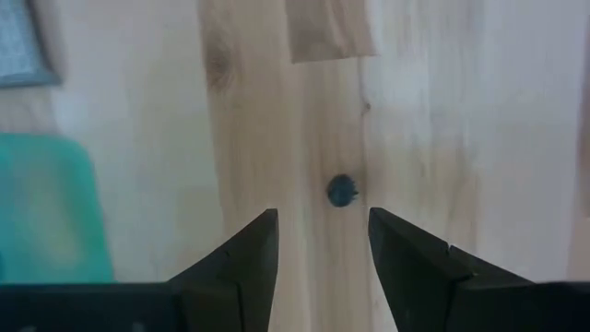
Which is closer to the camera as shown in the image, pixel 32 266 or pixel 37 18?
pixel 37 18

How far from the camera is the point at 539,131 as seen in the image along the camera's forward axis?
5.52 inches

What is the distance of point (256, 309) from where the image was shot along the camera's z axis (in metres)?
0.071

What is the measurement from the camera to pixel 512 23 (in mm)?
133

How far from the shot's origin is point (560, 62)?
0.440 ft

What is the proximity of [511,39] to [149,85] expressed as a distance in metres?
0.175

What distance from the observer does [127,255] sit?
172mm

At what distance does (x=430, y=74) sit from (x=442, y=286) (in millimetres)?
108

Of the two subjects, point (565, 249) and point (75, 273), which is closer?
point (565, 249)

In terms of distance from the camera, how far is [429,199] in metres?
0.150

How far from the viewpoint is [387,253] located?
8.9 cm

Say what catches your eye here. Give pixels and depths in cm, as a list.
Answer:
- small berry (341, 190): 15.3 cm

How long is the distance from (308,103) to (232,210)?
2.71 inches

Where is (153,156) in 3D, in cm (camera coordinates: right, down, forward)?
(-7.6, -0.6, 16.0)

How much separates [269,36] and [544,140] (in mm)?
140

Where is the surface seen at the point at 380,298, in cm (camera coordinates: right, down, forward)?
(4.6, 7.1, 16.2)

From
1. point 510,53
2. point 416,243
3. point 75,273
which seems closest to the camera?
point 416,243

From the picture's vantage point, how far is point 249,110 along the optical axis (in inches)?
5.94
